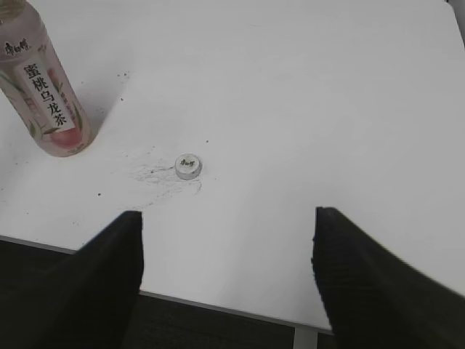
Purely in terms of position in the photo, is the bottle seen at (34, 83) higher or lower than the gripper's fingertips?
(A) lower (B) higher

B

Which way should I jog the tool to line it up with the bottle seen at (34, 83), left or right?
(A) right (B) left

B

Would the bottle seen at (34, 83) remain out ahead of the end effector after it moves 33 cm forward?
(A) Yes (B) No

B

